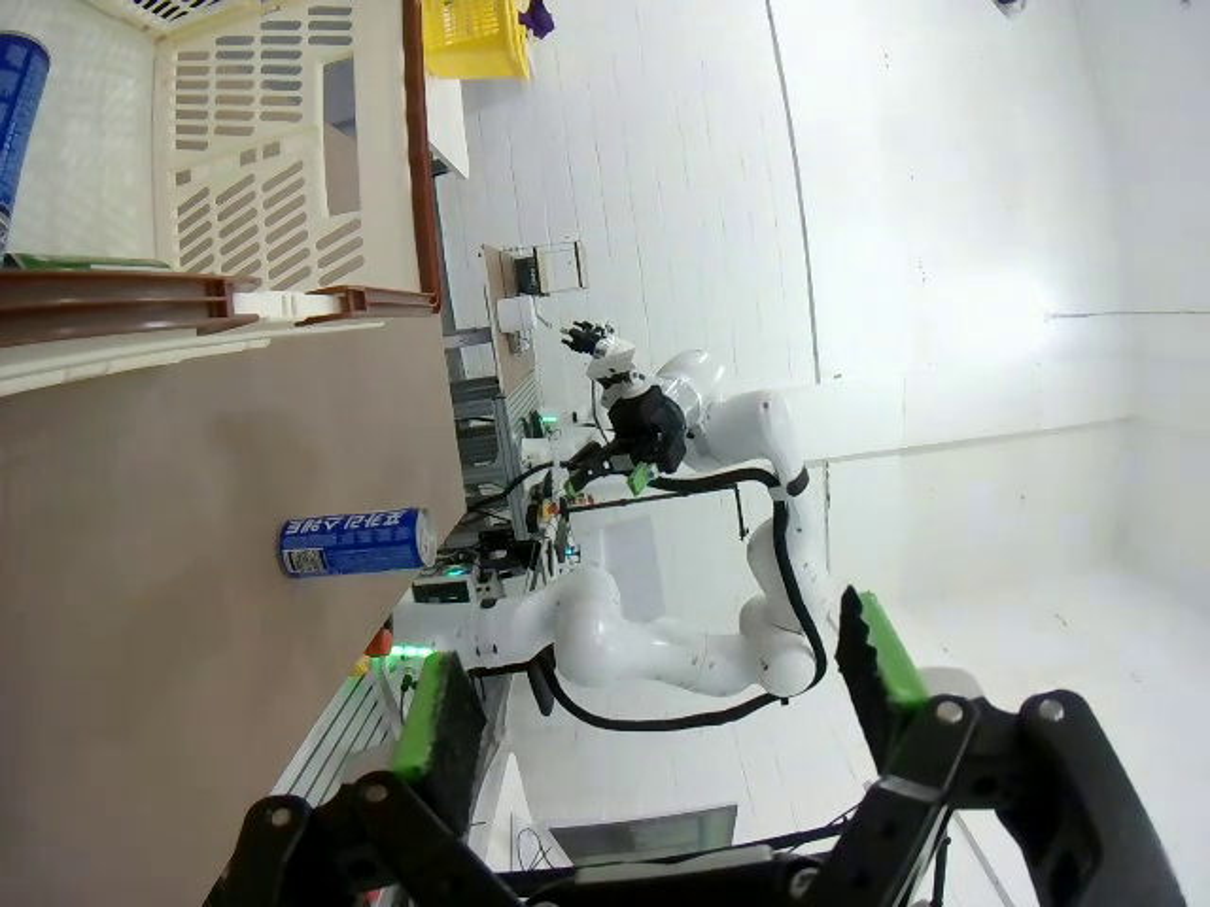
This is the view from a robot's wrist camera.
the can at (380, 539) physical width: 5 cm
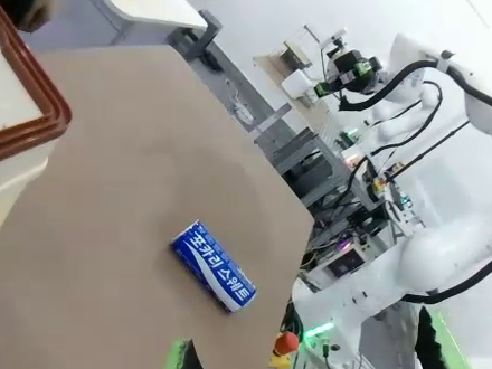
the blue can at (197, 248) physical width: 5 cm
